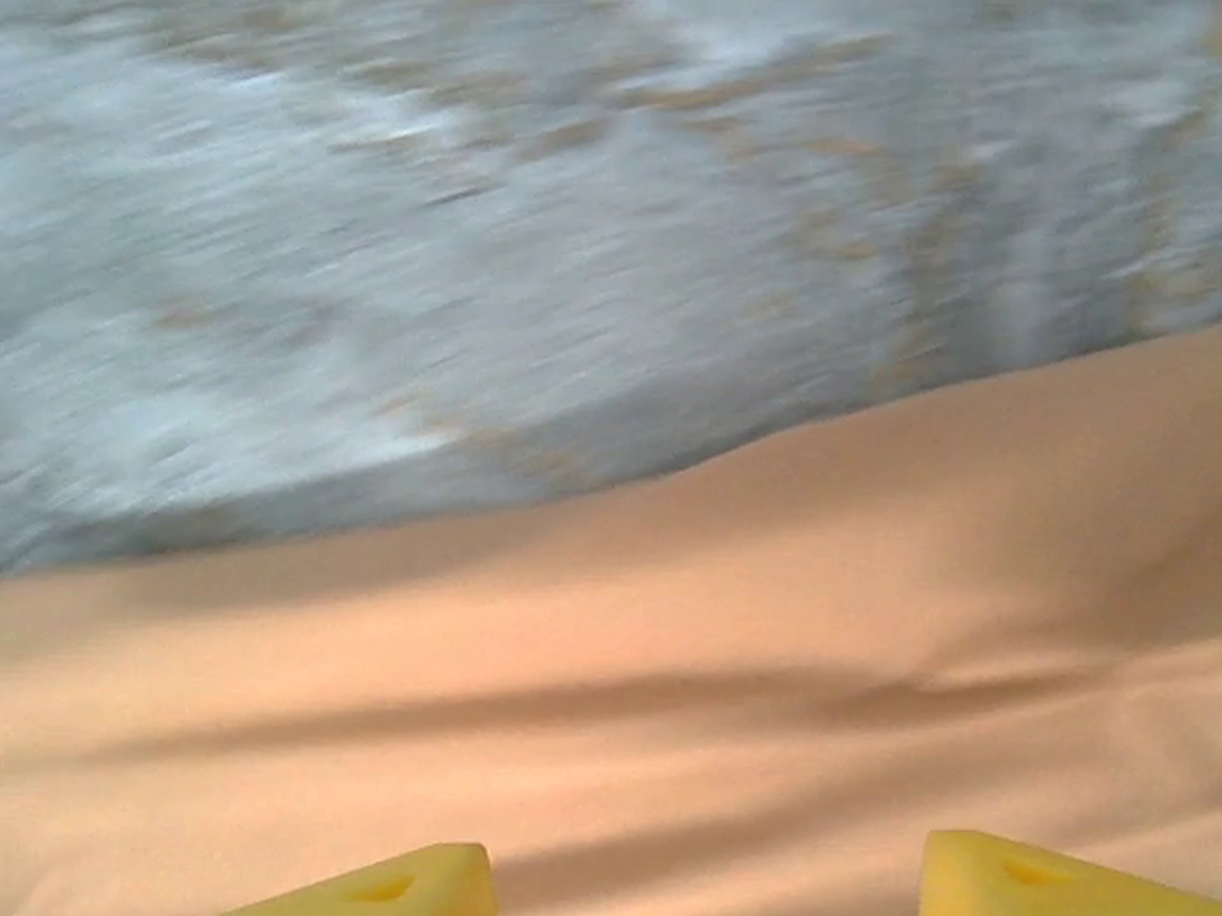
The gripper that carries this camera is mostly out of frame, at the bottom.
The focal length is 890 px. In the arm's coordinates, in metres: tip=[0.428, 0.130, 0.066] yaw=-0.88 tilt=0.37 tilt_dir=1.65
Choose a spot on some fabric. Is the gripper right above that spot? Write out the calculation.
Fabric: pixel (1089, 608)
Where the gripper would land: (799, 700)
Gap right in the image ≈ 0.041 m
Gap up in the image ≈ 0.018 m
Image right, in the arm's axes = (cos(yaw), sin(yaw)) = (cos(-0.88), sin(-0.88)) = (0.637, -0.771)
Image up, in the arm's axes = (-sin(yaw), cos(yaw)) = (0.771, 0.637)
Move = gap right × image right + gap up × image up = 0.041 × (0.637, -0.771) + 0.018 × (0.771, 0.637) = (0.040, -0.020) m
New position = tip + move = (0.428, 0.130) + (0.040, -0.020) = (0.468, 0.110) m
Length of the move = √(0.040² + (-0.020)²) = 0.045 m
Lined up (within 0.02 m)? 0.045 ≥ 0.02, so no
